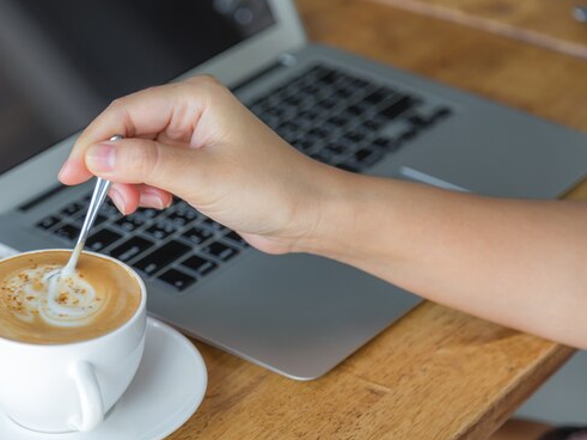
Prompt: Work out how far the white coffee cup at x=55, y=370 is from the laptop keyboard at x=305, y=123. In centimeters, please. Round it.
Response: 37

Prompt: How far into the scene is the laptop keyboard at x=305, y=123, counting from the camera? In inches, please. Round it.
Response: 43

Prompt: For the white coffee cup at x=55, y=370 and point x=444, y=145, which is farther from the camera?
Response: point x=444, y=145

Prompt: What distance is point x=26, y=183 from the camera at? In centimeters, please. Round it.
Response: 100

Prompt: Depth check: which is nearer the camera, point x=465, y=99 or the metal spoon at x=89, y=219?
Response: metal spoon at x=89, y=219

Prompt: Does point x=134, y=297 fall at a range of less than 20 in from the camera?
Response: nope

